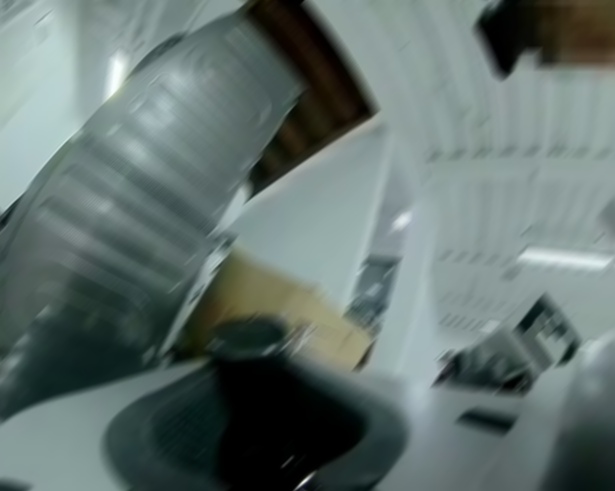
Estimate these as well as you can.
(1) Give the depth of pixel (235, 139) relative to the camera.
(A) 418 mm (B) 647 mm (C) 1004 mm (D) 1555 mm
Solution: B
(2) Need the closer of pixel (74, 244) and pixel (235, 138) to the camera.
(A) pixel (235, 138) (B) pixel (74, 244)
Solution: B
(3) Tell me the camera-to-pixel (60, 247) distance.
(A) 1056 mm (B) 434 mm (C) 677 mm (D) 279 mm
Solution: D
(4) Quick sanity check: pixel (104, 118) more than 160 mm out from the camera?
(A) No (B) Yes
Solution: B
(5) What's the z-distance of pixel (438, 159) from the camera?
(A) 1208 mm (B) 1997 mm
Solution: B
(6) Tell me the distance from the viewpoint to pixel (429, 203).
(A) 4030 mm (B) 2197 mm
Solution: B
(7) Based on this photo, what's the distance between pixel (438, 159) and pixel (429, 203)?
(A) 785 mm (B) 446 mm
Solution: B
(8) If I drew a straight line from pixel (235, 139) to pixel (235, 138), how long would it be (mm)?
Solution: 5 mm
